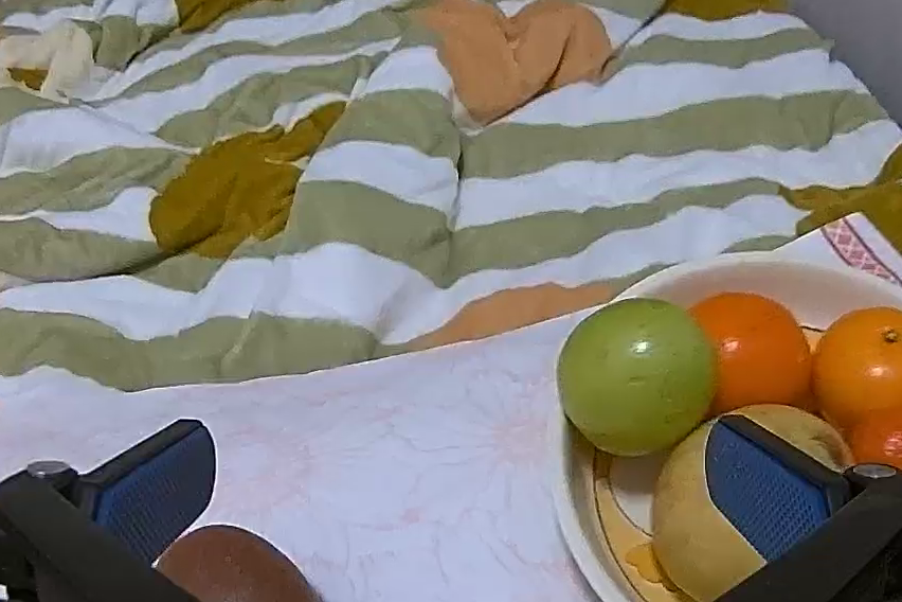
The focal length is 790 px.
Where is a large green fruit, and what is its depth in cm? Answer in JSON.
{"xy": [638, 371], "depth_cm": 25.4}
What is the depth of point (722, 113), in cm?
77.4
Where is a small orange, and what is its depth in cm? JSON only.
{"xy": [762, 348], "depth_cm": 28.1}
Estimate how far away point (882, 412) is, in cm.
25.1
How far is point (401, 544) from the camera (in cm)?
27.6
